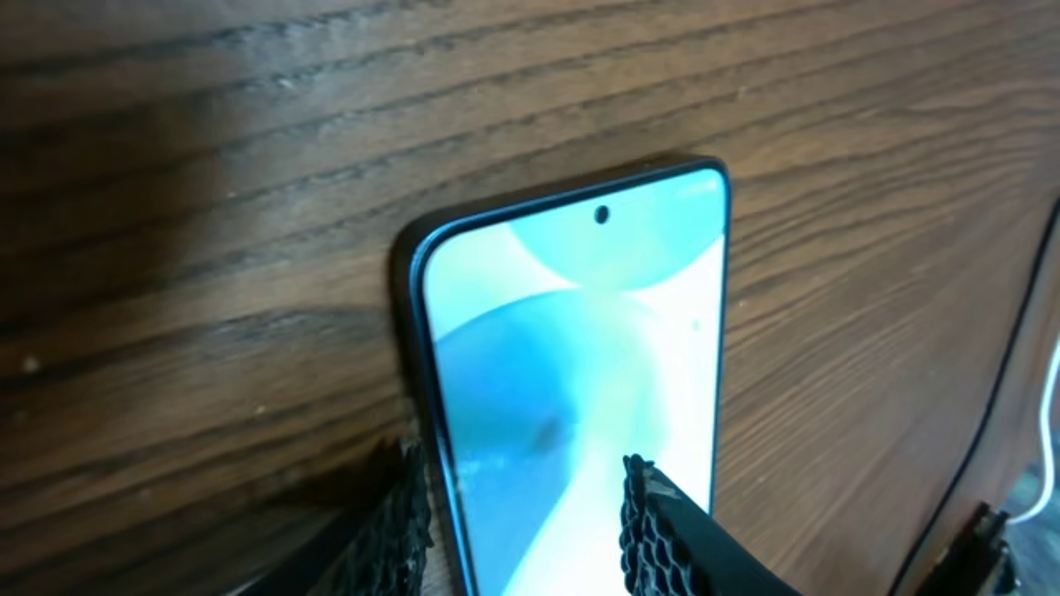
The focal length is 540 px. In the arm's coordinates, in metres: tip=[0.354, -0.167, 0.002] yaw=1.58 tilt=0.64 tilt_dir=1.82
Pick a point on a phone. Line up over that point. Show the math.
Phone: at (557, 280)
Going straight down, the gripper lands at: (504, 469)
Offset right in the image: about 0.010 m
Offset up in the image: about 0.035 m
Image right, in the arm's axes = (cos(yaw), sin(yaw)) = (cos(1.58), sin(1.58)) = (-0.009, 1.000)
Image up, in the arm's axes = (-sin(yaw), cos(yaw)) = (-1.000, -0.009)
Move = offset right * image right + offset up * image up = 0.010 * (-0.009, 1.000) + 0.035 * (-1.000, -0.009) = (-0.035, 0.010) m
Target = tip + move = (0.354, -0.167) + (-0.035, 0.010) = (0.319, -0.157) m
Length of the move = sqrt((-0.035)^2 + 0.010^2) = 0.036 m
Lined up already (within 0.02 m)? 0.036 >= 0.02, so no
